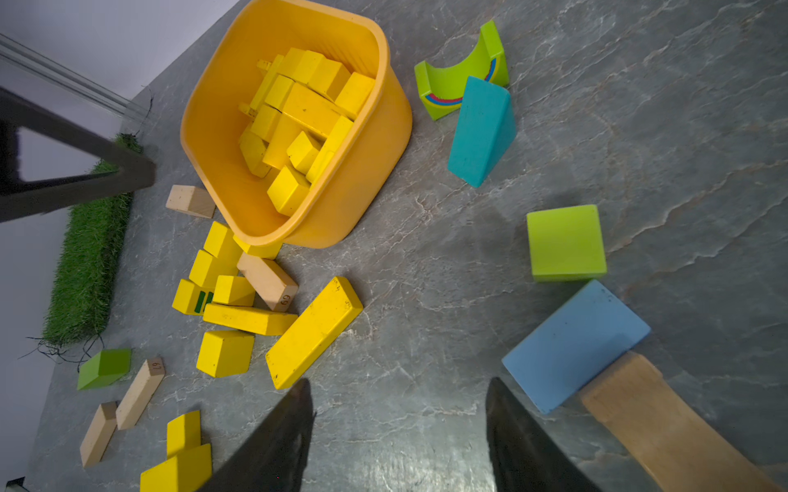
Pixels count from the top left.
To reach the light-blue rectangular block located at x=595, y=329, the orange plastic tub located at x=275, y=26 would have to move horizontally in the image, toward the right.
the light-blue rectangular block located at x=595, y=329 is the destination; in depth from the camera, the orange plastic tub located at x=275, y=26 goes closer
Toward the light-blue rectangular block located at x=595, y=329, the orange plastic tub located at x=275, y=26 must move in the image in this vertical direction: down.
